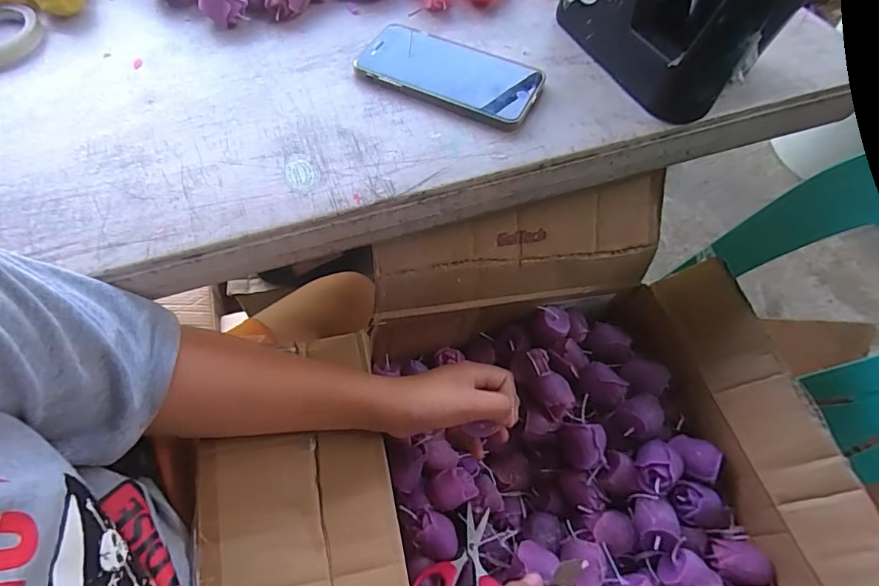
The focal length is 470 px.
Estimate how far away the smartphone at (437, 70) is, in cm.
42.2
